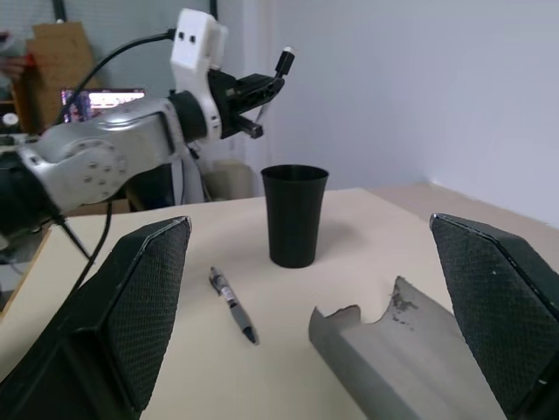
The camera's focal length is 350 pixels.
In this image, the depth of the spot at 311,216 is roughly 42.3 cm.
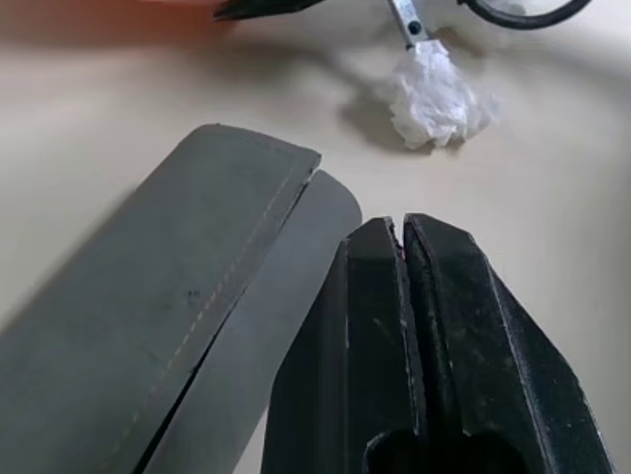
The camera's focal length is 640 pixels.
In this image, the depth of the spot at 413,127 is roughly 26.9 cm.
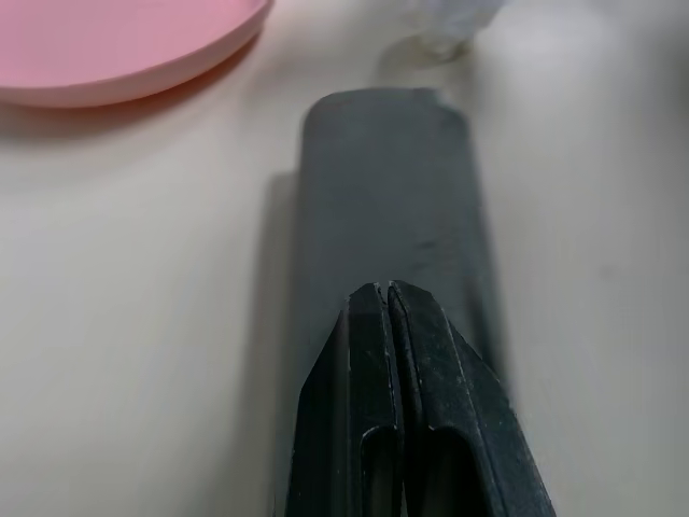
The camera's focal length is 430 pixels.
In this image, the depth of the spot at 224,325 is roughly 14.9 cm.
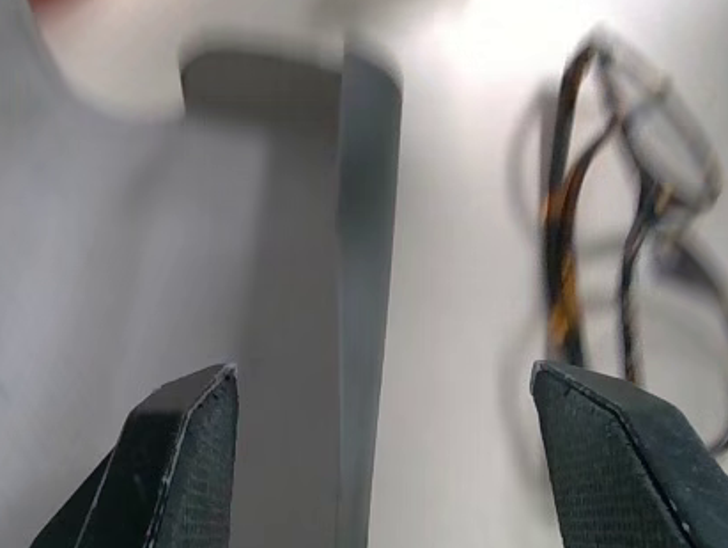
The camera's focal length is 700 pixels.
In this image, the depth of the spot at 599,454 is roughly 8.0 cm.
